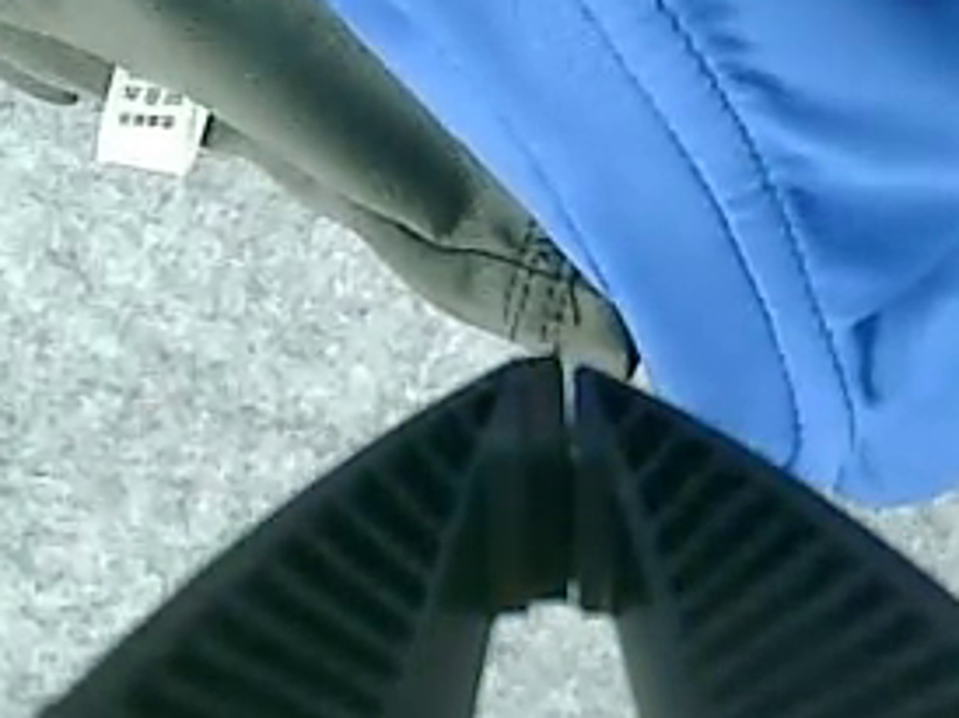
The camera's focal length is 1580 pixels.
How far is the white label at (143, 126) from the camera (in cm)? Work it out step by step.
True size ≈ 1.5 cm
Edges: (103, 113), (199, 145)
Size in pixels = sqrt((199 - 103)^2 + (145 - 113)^2) = 101 px
Distance from the camera = focal length * true size / size in pixels = 1580 * 1.5 / 101 = 23.5 cm
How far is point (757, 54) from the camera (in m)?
0.183
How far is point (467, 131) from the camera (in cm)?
19.9
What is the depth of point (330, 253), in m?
0.248
